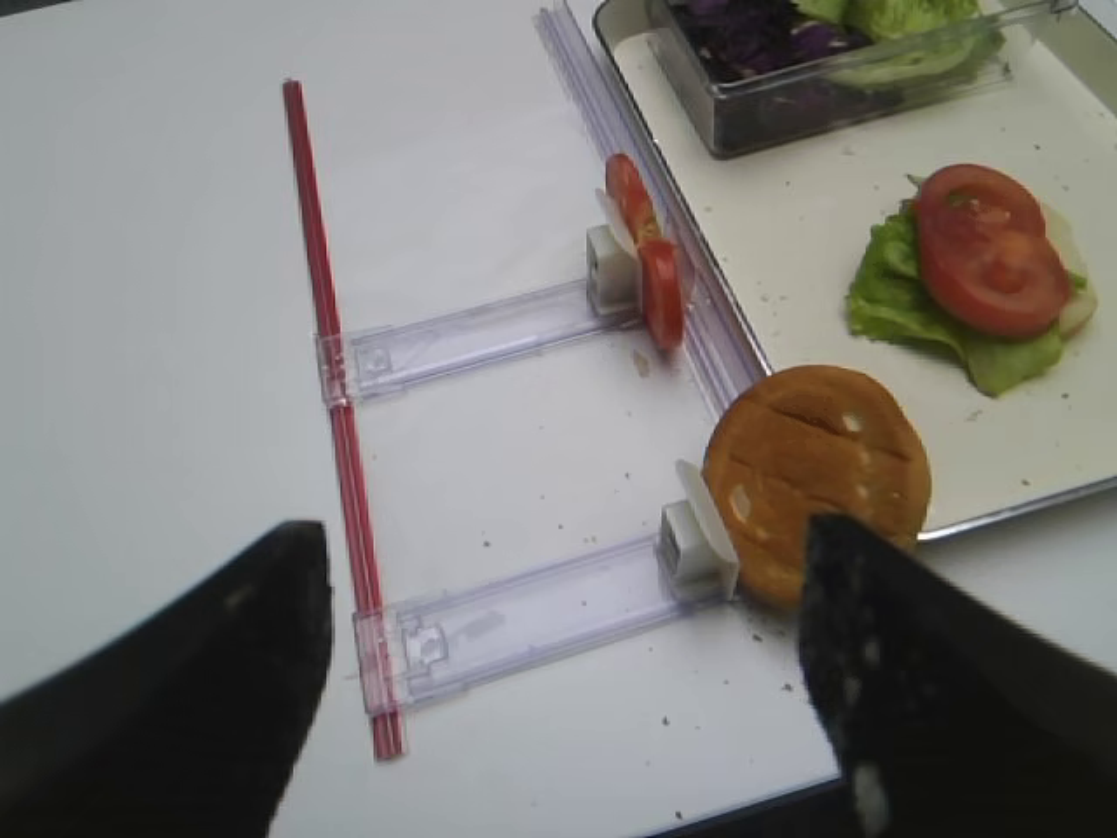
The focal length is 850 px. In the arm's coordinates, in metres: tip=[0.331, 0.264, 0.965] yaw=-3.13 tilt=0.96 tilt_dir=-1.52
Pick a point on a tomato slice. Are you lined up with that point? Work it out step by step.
Tomato slice: pixel (990, 266)
Spot straight below the gripper: (591, 793)
Offset right in the picture ≈ 0.174 m
Offset up in the picture ≈ 0.193 m
Picture right, in the arm's axes = (cos(yaw), sin(yaw)) = (cos(-3.13), sin(-3.13)) = (-1.000, -0.012)
Picture up, in the arm's axes = (-sin(yaw), cos(yaw)) = (0.012, -1.000)
Move = offset right × picture right + offset up × picture up = 0.174 × (-1.000, -0.012) + 0.193 × (0.012, -1.000) = (-0.172, -0.195) m
Goal = tip + move = (0.331, 0.264) + (-0.172, -0.195) = (0.159, 0.069) m
Length of the move = √((-0.172)² + (-0.195)²) = 0.260 m
Lined up (within 0.02 m)? 0.260 ≥ 0.02, so no
